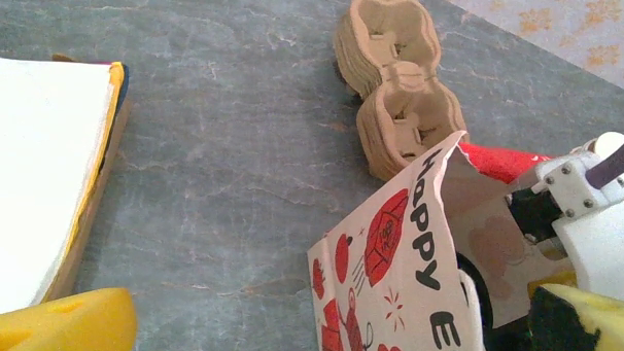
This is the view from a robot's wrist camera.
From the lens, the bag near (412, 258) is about 19.9 cm away.
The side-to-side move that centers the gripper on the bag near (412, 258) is 4.1 cm right.
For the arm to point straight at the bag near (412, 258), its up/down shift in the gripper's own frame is 6.0 cm down.
